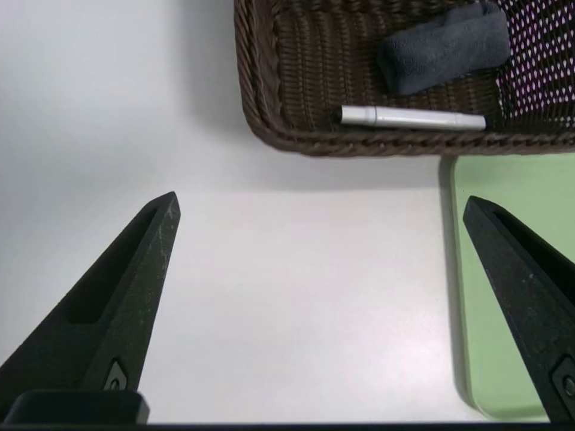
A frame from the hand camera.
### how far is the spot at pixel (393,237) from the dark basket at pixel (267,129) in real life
about 17.7 cm

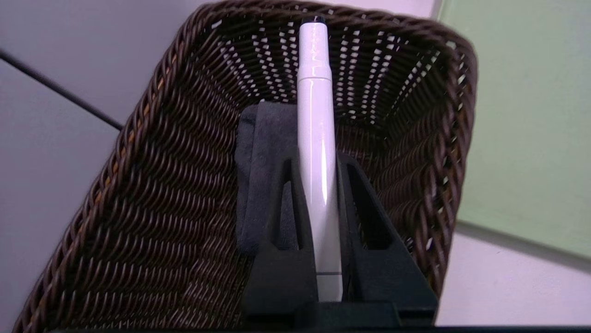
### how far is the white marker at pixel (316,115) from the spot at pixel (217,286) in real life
about 15.7 cm

